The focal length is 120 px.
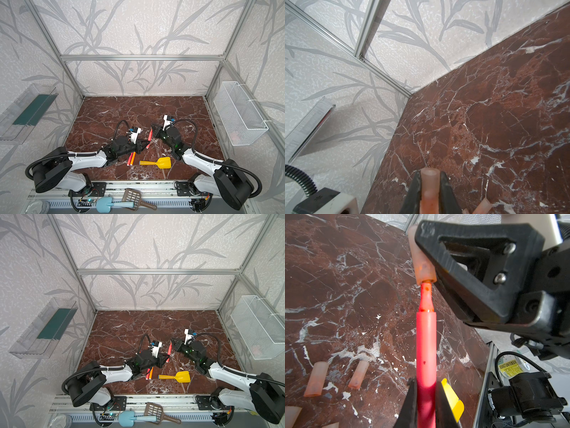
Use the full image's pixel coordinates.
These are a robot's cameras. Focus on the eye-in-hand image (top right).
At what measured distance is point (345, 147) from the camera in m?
0.622

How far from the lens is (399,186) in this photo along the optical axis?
43.0cm

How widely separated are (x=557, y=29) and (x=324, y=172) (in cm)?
94.1

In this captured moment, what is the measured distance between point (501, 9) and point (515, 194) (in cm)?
46.0

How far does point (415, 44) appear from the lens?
56.3cm

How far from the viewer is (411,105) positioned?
2.427ft

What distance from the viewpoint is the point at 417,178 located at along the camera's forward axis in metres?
0.081

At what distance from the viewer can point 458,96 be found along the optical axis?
0.431m

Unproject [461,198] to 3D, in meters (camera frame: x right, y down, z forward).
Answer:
(0.072, 0.179, 0.251)

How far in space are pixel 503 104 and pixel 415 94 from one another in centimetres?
55.6

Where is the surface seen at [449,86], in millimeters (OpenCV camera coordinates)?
(94, -80, 509)

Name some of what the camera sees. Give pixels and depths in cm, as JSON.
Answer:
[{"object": "translucent pinkish pen cap", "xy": [429, 187], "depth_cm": 7.5}]

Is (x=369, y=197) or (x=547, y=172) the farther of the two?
(x=369, y=197)

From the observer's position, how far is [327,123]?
23.46 inches

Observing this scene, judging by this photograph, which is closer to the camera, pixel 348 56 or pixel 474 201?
pixel 474 201

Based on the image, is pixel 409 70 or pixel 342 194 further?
pixel 409 70

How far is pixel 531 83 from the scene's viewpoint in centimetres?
26.1

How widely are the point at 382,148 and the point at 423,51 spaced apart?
56.9 centimetres
